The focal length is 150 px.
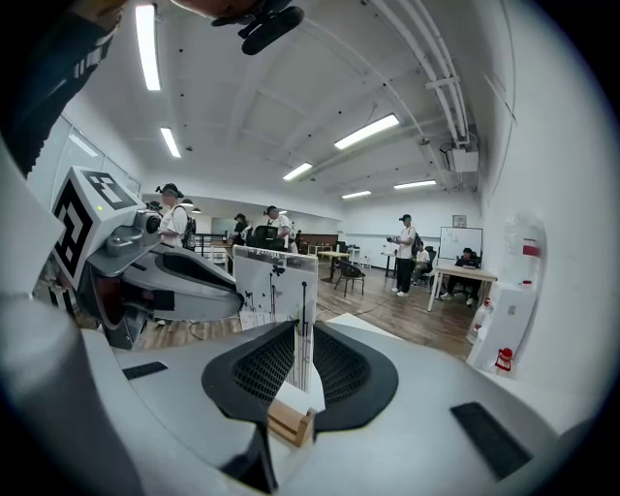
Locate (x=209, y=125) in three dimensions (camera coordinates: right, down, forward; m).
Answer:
(-2.290, -2.879, 2.434)

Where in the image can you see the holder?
[292, 425]

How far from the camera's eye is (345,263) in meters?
2.75

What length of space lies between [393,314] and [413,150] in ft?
11.61

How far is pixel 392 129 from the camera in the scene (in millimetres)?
2149

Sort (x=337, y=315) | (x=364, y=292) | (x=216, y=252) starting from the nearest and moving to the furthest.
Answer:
1. (x=337, y=315)
2. (x=364, y=292)
3. (x=216, y=252)

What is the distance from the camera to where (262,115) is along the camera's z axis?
2354mm

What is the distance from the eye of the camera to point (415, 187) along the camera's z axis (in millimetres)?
3876

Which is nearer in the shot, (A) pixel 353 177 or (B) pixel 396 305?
(B) pixel 396 305

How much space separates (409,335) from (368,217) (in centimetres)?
480.7

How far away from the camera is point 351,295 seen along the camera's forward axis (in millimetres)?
2657

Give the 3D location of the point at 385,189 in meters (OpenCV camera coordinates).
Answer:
(2.717, -2.097, 4.640)

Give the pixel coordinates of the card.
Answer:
[276, 282]

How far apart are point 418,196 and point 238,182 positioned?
227.18 inches

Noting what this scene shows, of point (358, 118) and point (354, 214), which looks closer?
point (358, 118)

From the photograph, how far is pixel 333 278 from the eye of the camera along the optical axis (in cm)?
376.4

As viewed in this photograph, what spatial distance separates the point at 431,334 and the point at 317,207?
5034mm

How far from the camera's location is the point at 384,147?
278.5 cm

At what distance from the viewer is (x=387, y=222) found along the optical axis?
489.9 centimetres
